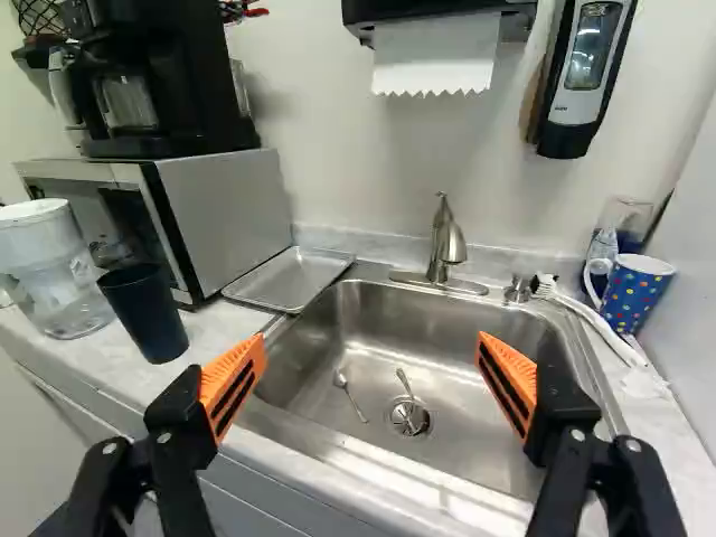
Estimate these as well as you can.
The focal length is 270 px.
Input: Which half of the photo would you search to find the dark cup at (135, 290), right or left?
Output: left
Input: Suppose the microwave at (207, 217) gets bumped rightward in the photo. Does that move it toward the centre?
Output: yes
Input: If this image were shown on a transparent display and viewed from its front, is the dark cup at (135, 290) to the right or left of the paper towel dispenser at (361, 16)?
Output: left
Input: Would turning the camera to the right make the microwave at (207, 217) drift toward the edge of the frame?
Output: yes
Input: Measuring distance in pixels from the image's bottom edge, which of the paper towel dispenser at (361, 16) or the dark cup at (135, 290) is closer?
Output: the dark cup
